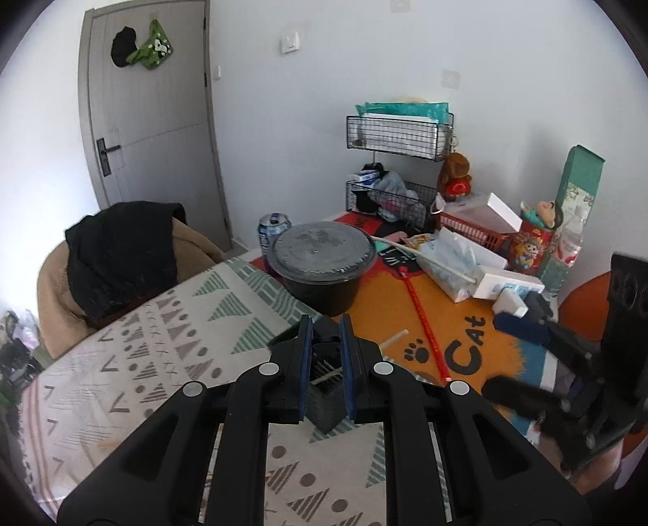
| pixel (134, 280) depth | 41.5 cm |
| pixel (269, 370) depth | 7.8 cm |
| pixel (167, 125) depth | 115.5 cm |
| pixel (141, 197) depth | 121.8 cm |
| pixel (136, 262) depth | 41.8 cm |
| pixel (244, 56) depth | 91.5 cm |
